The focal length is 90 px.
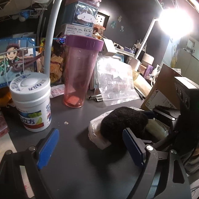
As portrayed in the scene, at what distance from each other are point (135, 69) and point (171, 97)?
13.42 inches

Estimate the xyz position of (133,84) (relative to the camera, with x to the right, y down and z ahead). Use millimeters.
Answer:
(161, -70, 418)

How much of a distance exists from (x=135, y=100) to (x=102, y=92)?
16.5 centimetres

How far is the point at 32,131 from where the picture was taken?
139 mm

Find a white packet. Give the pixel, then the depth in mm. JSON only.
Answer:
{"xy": [96, 134], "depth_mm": 163}

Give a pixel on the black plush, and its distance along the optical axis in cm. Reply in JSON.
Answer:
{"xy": [122, 122], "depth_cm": 15.5}

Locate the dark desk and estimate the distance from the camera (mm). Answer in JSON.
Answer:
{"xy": [76, 168], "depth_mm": 119}

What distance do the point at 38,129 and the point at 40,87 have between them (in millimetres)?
85

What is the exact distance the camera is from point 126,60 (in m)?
0.428

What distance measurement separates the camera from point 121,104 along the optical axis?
30.9 cm

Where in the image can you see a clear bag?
[116, 82]

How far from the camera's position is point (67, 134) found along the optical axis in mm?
167

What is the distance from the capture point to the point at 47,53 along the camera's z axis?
5.25 inches

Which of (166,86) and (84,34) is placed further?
(84,34)

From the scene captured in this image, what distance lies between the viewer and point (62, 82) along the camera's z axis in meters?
0.295

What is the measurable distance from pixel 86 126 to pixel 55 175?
121mm

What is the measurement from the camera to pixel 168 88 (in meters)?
0.218

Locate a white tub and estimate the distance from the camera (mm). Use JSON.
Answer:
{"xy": [33, 104], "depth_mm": 107}

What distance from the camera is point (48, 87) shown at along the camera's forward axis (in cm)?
12.5

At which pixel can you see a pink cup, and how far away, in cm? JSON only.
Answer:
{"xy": [79, 73], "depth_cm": 17.9}

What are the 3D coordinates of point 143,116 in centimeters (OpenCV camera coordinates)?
(8.6, 3.2, 16.7)

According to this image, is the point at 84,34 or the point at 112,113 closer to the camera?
the point at 112,113

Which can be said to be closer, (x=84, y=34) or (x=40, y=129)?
(x=40, y=129)
